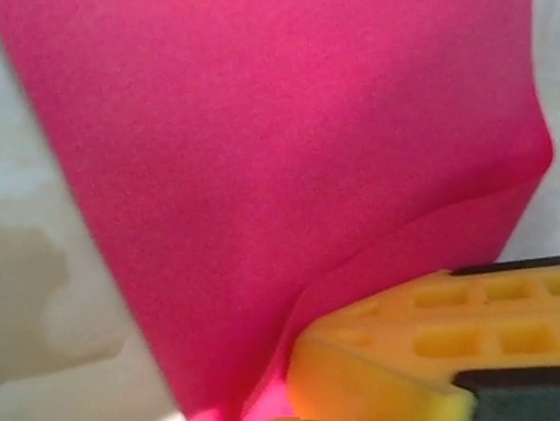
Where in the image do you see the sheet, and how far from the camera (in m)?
(278, 102), 0.084 m

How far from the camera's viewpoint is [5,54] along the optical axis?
6.7 centimetres

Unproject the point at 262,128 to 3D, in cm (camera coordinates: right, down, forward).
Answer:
(-0.2, -1.2, 8.4)

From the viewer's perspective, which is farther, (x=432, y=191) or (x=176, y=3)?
(x=432, y=191)

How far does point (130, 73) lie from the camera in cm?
7.4

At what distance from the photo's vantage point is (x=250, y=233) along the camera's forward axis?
88 millimetres

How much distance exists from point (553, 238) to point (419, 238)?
0.205 feet

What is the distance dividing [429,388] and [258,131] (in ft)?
0.139

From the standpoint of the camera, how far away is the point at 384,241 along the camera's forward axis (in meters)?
0.107

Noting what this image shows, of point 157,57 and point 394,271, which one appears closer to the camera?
point 157,57

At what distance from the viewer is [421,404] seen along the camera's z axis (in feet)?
0.233

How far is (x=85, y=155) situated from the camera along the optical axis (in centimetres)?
7.5

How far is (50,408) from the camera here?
0.084 m

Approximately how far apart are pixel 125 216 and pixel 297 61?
3.3 cm

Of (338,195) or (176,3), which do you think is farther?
(338,195)

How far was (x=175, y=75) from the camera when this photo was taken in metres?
0.077

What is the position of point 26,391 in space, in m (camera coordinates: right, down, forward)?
(-0.036, 0.026, 0.081)

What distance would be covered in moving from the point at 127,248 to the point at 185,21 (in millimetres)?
32
